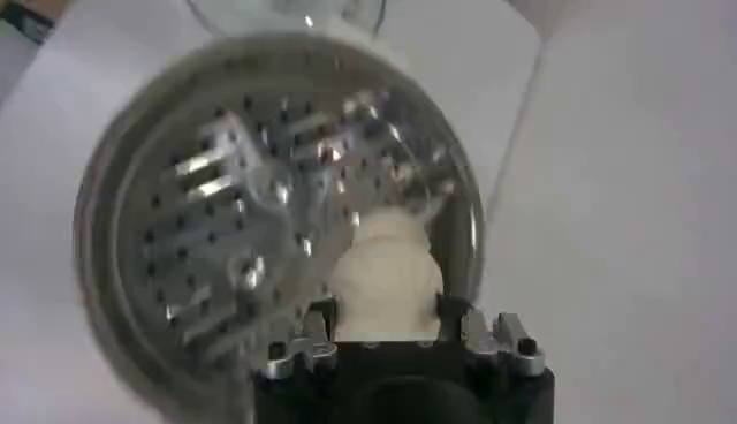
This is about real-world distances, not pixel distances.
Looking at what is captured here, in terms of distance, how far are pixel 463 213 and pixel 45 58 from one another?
467 millimetres

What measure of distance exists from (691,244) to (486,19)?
45.0 centimetres

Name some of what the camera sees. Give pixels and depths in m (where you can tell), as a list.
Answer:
- steamer tray [242, 218]
- held baozi [386, 277]: 0.194 m

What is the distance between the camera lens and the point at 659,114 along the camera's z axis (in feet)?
1.613

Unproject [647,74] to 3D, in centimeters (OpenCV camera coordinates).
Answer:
(38.3, -19.8, 51.3)

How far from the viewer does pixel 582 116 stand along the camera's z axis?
0.567m

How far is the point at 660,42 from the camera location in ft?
1.675

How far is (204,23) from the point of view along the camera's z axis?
1.508ft

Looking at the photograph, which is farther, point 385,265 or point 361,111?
point 361,111

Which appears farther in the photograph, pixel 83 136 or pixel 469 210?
pixel 83 136

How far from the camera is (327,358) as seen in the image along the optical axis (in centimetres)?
12.7

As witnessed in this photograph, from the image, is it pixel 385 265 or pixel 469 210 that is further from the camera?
pixel 469 210

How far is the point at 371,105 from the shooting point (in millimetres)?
343

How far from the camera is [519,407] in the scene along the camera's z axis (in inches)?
4.51

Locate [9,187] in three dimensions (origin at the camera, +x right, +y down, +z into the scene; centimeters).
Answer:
(-36.7, -3.1, 37.7)

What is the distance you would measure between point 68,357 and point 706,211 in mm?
733

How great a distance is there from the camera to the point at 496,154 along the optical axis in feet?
2.019

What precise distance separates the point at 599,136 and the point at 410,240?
1.519ft
